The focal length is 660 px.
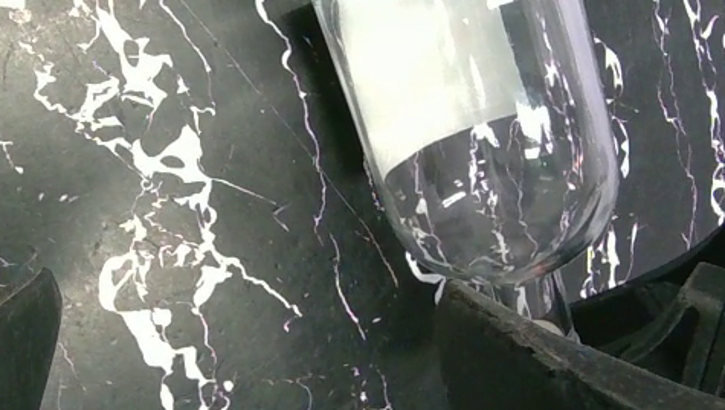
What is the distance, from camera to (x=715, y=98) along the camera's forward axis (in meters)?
0.49

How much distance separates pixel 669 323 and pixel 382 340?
0.13 metres

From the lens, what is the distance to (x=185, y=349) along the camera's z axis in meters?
0.25

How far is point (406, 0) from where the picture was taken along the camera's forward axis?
0.759 feet

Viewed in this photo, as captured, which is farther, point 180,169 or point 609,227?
point 609,227

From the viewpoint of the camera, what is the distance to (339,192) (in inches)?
11.57

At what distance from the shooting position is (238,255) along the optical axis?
0.866 feet

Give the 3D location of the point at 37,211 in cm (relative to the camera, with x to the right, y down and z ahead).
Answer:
(-11.1, 0.2, 21.2)

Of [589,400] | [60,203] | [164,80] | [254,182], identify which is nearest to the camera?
[589,400]

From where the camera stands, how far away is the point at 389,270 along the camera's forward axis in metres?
0.32

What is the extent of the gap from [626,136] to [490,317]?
1.119 feet

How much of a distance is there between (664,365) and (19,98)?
232mm

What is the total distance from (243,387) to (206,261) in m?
0.06

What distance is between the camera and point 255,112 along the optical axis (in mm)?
264

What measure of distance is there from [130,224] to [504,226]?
0.14 meters

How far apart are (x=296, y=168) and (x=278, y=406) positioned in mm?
103

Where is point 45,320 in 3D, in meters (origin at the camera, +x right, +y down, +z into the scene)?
(-0.068, 0.025, 0.132)

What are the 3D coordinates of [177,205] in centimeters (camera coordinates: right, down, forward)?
(-7.1, 0.0, 24.5)

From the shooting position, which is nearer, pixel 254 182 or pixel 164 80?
pixel 164 80

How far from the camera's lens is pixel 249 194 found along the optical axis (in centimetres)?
26.5

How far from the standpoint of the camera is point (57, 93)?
0.701 feet

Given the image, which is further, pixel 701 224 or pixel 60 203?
pixel 701 224

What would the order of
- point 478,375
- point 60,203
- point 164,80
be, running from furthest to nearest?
point 164,80 > point 60,203 > point 478,375
